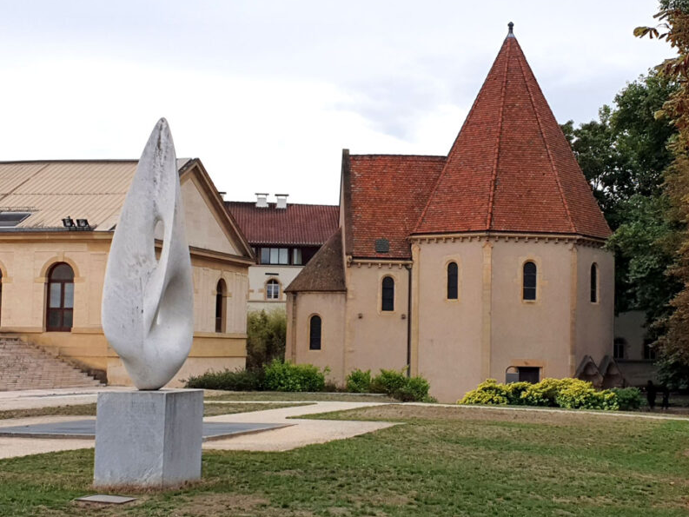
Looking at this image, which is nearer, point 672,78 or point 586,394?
point 672,78

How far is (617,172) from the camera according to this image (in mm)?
51739

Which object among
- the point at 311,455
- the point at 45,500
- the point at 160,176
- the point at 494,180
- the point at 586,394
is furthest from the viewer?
the point at 494,180

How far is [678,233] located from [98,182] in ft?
79.2

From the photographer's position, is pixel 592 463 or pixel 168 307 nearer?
pixel 168 307

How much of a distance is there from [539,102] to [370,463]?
3288 cm

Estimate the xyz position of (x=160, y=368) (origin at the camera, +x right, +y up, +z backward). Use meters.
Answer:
(-2.35, -1.41, -12.59)

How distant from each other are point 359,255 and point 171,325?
1269 inches

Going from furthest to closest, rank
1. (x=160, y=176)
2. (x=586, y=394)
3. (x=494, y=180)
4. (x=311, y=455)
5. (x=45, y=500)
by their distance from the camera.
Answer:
(x=494, y=180), (x=586, y=394), (x=311, y=455), (x=160, y=176), (x=45, y=500)

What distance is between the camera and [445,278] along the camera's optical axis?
141ft

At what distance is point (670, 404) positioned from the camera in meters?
44.8

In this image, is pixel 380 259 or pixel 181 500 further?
pixel 380 259

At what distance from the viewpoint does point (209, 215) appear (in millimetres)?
44567

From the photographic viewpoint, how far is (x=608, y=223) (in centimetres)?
5093

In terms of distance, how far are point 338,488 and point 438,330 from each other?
3065 cm

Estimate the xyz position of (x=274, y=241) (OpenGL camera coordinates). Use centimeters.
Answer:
(-557, 131, -7804)

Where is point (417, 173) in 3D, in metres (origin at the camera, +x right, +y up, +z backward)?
(3.56, 4.15, -48.10)

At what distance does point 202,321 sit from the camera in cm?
4323

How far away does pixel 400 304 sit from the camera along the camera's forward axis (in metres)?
45.1

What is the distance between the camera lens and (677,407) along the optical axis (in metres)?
43.2

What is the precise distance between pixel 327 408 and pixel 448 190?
1905cm

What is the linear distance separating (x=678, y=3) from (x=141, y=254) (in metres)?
35.0

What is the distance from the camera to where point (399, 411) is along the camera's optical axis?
26215mm
